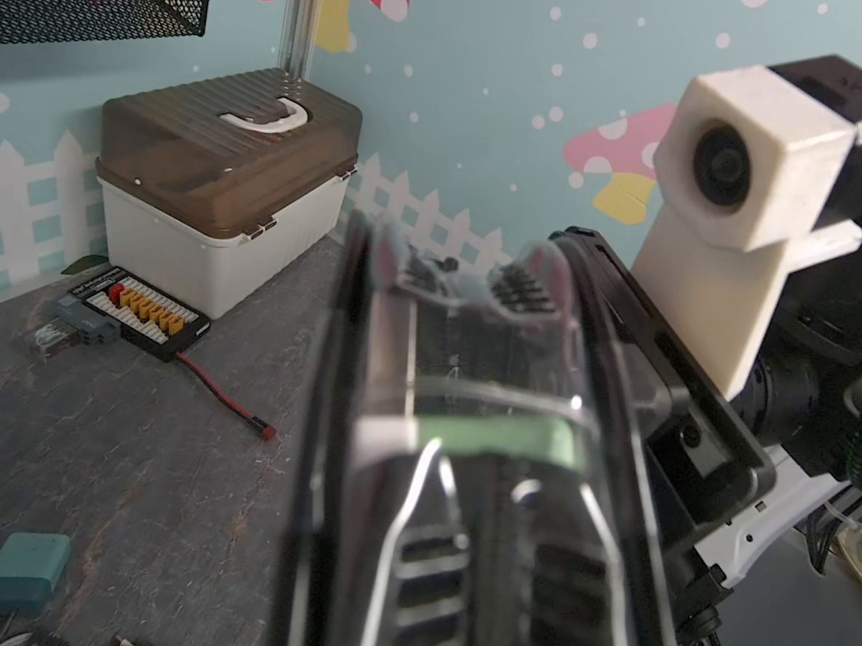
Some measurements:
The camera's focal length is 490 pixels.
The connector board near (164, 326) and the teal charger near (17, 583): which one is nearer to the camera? teal charger
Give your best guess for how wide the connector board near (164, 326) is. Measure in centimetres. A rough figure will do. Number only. 7
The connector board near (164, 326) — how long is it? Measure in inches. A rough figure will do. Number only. 6
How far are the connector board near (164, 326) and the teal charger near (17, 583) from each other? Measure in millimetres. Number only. 268
